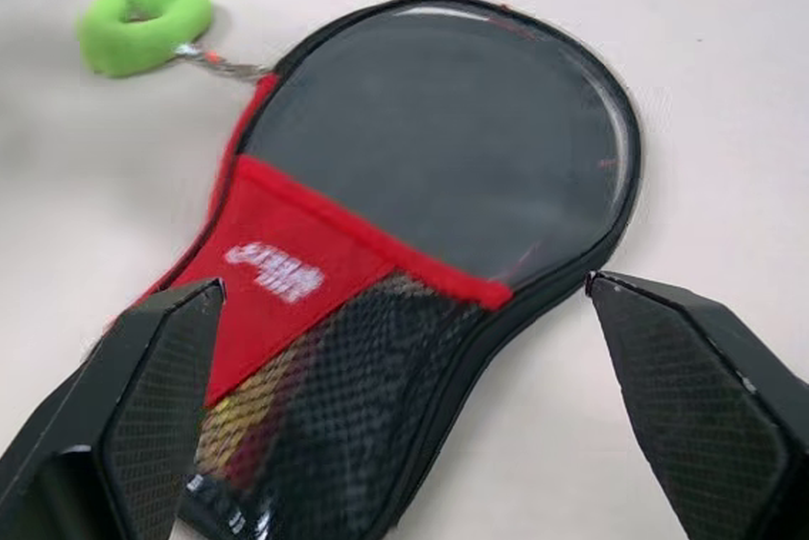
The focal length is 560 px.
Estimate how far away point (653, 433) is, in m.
0.08
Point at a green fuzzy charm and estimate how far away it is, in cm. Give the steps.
Position in the image: (133, 29)
Edges: (80, 43), (209, 3)
Size in pixels = sqrt((209 - 80)^2 + (43 - 3)^2) = 135 px
True size ≈ 7.5 cm
Distance from the camera = focal length * true size / size in pixels = 560 * 7.5 / 135 = 31.1 cm
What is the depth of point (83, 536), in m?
0.06
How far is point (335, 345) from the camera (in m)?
0.21
